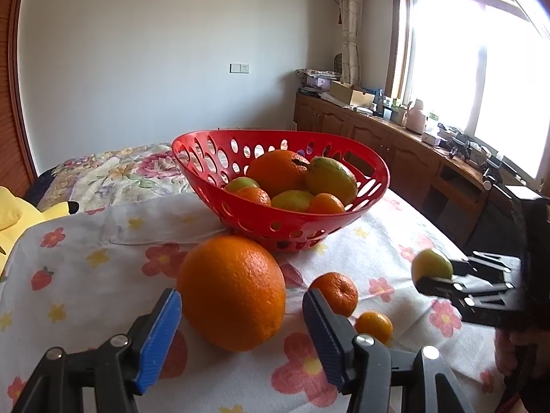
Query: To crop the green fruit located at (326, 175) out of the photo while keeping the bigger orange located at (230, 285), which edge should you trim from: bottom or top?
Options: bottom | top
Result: top
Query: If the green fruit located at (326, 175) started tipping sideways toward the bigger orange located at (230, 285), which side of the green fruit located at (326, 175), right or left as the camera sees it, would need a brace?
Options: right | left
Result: left
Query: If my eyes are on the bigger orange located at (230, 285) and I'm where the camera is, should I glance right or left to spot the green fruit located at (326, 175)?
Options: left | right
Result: right
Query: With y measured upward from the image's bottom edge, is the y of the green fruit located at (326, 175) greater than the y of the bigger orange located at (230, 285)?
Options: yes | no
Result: yes
